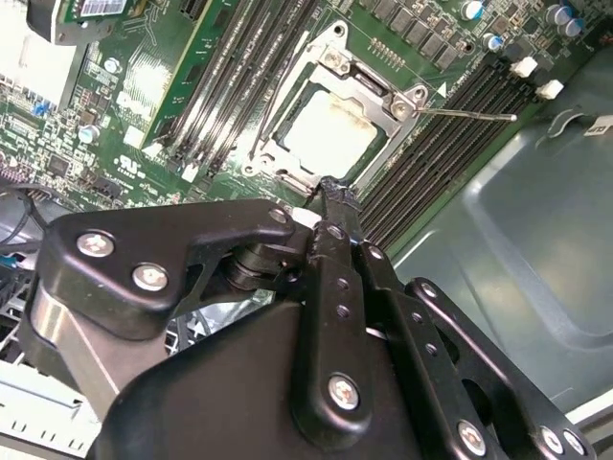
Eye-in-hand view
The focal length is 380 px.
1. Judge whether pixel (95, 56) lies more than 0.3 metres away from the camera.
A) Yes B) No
B
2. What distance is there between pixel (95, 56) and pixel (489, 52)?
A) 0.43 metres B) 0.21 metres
B
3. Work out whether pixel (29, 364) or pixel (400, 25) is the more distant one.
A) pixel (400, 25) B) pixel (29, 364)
B
